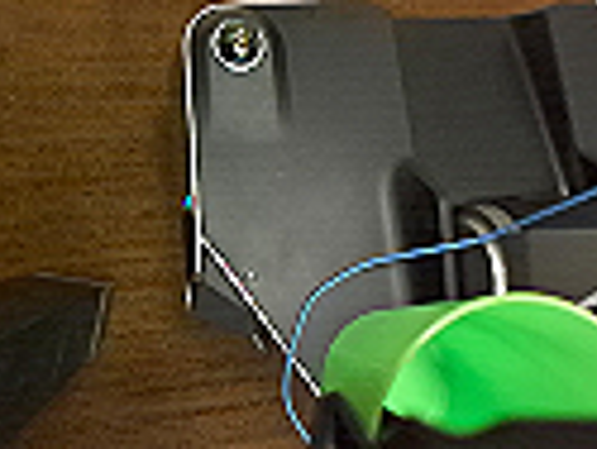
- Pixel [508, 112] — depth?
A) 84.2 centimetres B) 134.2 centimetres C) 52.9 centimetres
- C
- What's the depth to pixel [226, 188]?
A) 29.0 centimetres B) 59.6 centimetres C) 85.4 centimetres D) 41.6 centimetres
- D
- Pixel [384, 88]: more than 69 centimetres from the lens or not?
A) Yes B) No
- B
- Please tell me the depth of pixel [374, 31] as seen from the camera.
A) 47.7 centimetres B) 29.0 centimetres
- A
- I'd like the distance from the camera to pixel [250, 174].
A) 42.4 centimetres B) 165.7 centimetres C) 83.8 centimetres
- A
